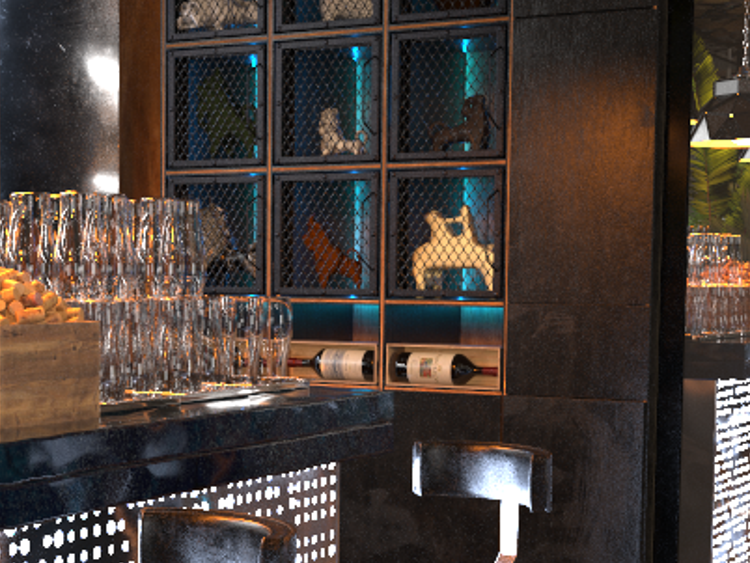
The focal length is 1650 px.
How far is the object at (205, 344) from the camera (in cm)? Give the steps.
Edge pixels: (206, 296), (212, 390)
Actual size ~ 20.0 cm
Size in the image = sqrt((212 - 206)**2 + (390 - 296)**2) = 94 px
Depth = focal length * actual size / size in the image = 1650 * 20.0 / 94 = 351.1 cm
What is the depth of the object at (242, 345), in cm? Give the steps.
Edge pixels: (244, 295), (245, 385)
Actual size ~ 20.3 cm
Size in the image = sqrt((245 - 244)**2 + (385 - 295)**2) = 90 px
Depth = focal length * actual size / size in the image = 1650 * 20.3 / 90 = 372.2 cm
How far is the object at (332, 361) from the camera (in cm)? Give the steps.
Edge pixels: (288, 363), (376, 363)
Actual size ~ 29.2 cm
Size in the image = 376 - 288 = 88 px
Depth = focal length * actual size / size in the image = 1650 * 29.2 / 88 = 547.5 cm
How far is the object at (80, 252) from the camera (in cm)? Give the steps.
Edge pixels: (78, 192), (78, 300)
Actual size ~ 21.1 cm
Size in the image = 300 - 192 = 108 px
Depth = focal length * actual size / size in the image = 1650 * 21.1 / 108 = 322.4 cm
